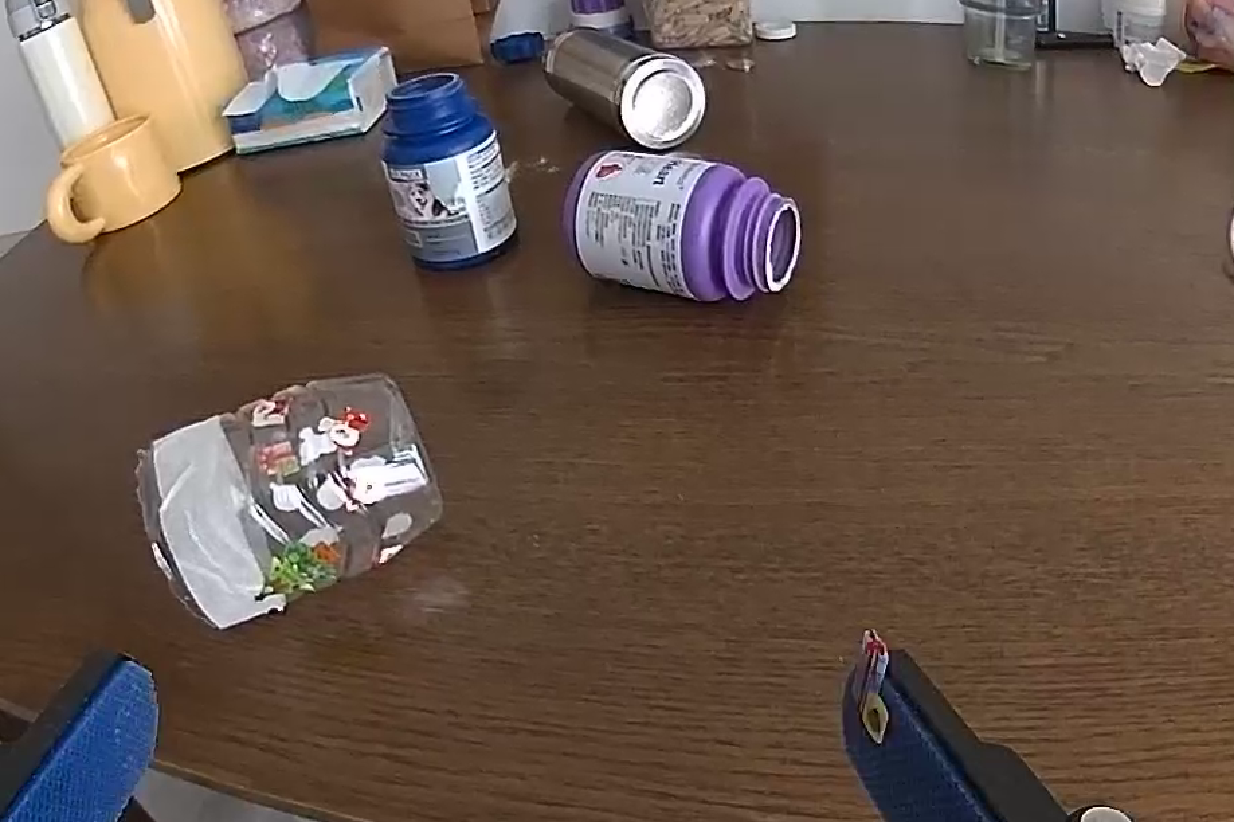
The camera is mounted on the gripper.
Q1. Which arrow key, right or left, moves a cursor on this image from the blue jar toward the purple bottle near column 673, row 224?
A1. right

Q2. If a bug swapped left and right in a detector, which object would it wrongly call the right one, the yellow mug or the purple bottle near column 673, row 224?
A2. the yellow mug

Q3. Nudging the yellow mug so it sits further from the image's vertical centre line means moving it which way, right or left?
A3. left

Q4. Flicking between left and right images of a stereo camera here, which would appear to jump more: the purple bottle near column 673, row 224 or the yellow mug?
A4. the purple bottle

